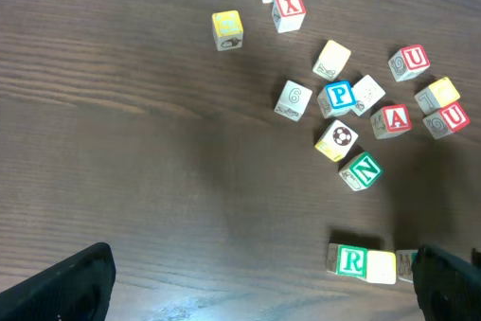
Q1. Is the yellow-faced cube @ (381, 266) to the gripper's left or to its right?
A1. right

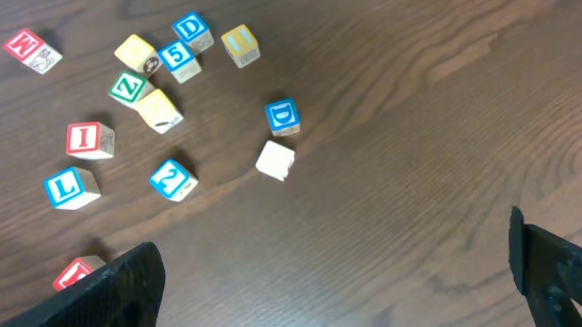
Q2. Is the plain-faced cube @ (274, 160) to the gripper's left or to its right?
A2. left

